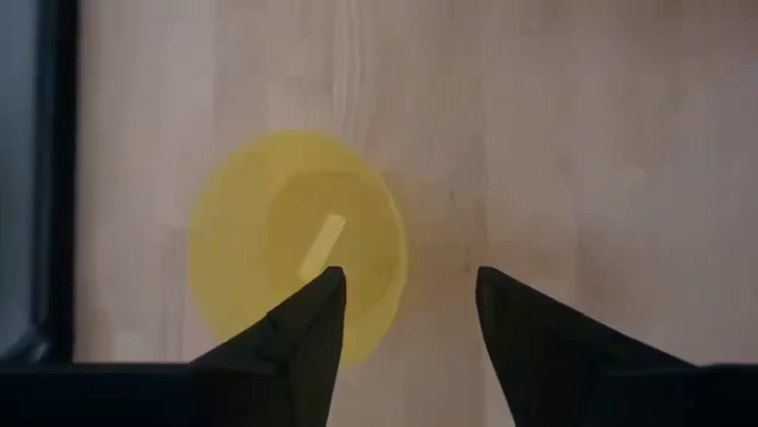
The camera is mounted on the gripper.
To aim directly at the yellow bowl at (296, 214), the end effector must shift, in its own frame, down.
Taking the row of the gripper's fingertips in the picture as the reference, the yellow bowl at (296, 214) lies above it.
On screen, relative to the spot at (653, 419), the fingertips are higher.
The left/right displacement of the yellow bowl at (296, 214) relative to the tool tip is 2.4 inches to the left.
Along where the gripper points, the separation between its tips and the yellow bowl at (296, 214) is 4.7 inches.
